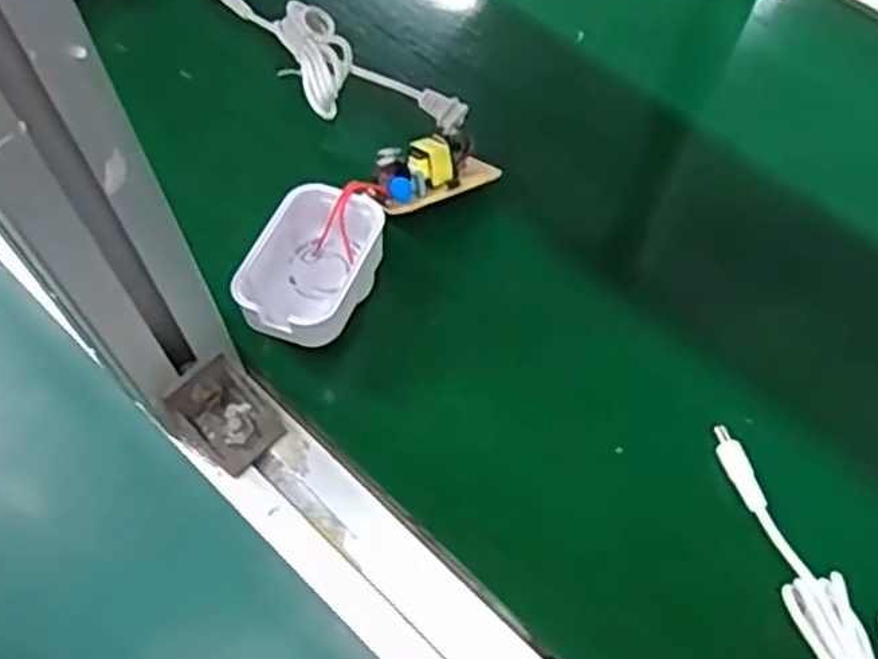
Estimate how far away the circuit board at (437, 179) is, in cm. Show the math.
Edges: (385, 211), (500, 169)
True size ≈ 5.8 cm
Size in pixels = √((500 − 385)² + (211 − 169)²) = 122 px
Focal length ≈ 820 px
Distance = focal length × true size / size in pixels = 820 × 5.8 / 122 = 39.0 cm
